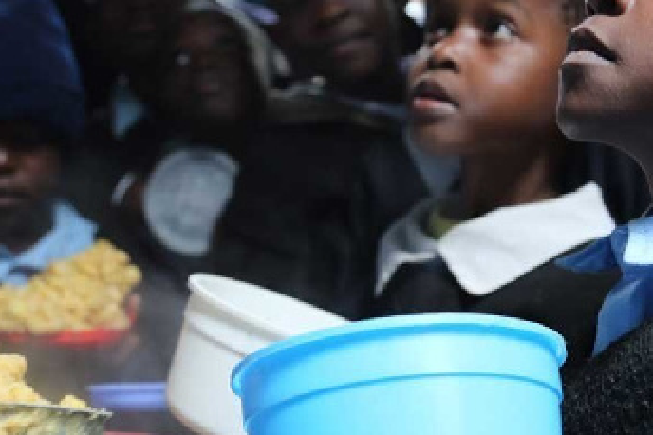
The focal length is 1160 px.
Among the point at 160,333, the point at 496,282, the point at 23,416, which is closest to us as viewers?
the point at 23,416

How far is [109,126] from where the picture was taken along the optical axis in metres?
2.58

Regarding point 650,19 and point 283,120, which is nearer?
point 650,19

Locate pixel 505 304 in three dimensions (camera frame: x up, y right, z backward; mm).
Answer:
(-117, 240, -1547)

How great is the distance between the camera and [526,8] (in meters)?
1.69

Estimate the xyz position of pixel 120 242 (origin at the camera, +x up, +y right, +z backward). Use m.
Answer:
(-0.05, -0.41, -2.35)

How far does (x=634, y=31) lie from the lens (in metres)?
1.09

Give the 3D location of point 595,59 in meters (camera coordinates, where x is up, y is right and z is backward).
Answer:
(0.15, 0.26, -1.12)

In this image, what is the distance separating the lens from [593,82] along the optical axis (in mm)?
1112

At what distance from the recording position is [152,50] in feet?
8.56

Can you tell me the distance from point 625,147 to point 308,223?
1.04 m

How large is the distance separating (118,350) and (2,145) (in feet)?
1.78

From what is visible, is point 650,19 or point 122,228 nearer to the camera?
point 650,19

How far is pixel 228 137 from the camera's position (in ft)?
7.90

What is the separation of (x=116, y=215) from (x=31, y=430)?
135 cm

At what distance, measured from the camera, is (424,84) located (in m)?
1.69

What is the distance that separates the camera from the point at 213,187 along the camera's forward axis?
2.37m

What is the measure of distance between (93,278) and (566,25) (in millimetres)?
903

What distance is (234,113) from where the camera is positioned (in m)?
2.41

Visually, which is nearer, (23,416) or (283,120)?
(23,416)

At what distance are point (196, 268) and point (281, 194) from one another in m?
0.22

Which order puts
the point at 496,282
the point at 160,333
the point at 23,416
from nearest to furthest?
the point at 23,416, the point at 496,282, the point at 160,333

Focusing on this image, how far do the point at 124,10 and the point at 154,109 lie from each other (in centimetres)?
26
